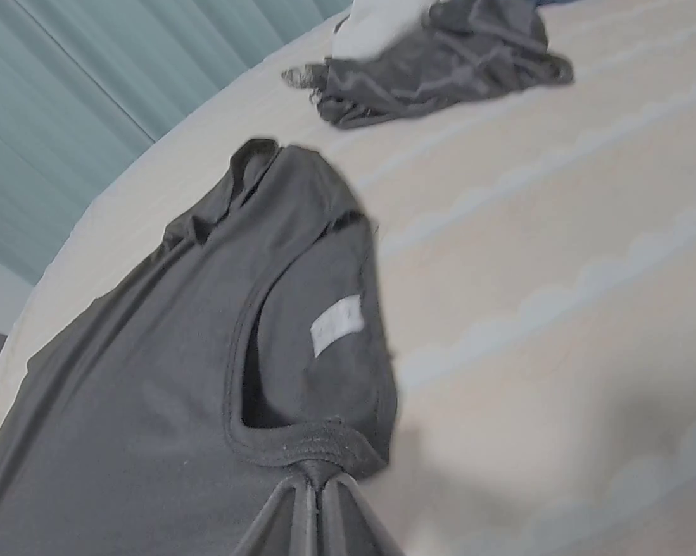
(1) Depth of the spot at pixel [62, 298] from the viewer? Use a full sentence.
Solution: The spot at pixel [62, 298] is at a depth of 0.527 m.
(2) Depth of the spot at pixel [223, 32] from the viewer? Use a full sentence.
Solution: The spot at pixel [223, 32] is at a depth of 1.184 m.
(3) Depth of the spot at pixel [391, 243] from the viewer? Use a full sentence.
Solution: The spot at pixel [391, 243] is at a depth of 0.190 m.
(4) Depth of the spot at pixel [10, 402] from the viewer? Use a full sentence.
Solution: The spot at pixel [10, 402] is at a depth of 0.380 m.
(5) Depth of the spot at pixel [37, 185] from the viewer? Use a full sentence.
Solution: The spot at pixel [37, 185] is at a depth of 1.388 m.
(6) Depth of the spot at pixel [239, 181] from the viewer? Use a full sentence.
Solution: The spot at pixel [239, 181] is at a depth of 0.290 m.
